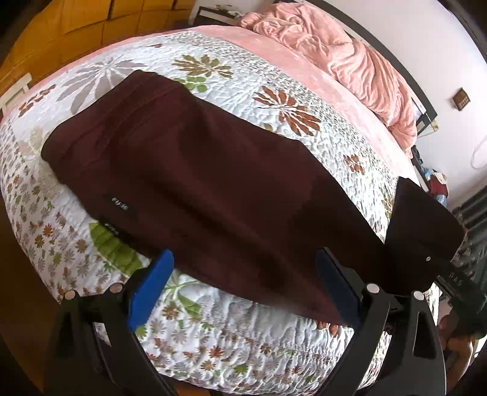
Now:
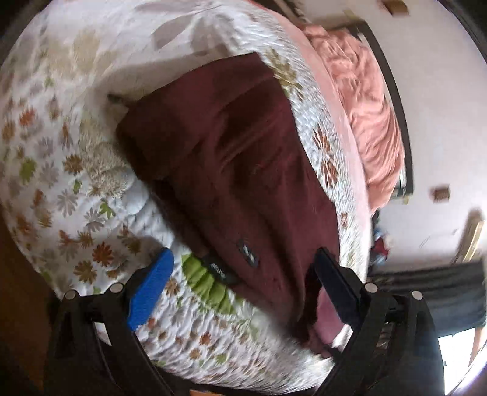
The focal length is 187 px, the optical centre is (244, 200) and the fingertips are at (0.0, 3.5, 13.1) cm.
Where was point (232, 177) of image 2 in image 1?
[108, 159]
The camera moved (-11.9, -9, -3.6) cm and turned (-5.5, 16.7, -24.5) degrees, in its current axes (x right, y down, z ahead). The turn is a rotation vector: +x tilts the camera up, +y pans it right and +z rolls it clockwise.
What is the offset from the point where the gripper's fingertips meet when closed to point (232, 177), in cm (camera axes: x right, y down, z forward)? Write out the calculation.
Same point in image 1: (108, 159)
Lens distortion: too large to triangulate
Estimated depth ≈ 14.1 cm
Right of the camera = (x - centre x) · depth / focal length = (232 - 244) · 14.1 / 187 = -0.9 cm
Down from the camera = (y - centre y) · depth / focal length = (177 - 200) · 14.1 / 187 = -1.7 cm
Offset = (right, down, depth) - fingertips = (-0.9, -1.7, 14.1) - (0.0, 3.5, 13.1) = (-0.9, -5.2, 1.0) cm
Is that point where the fingertips would close? no
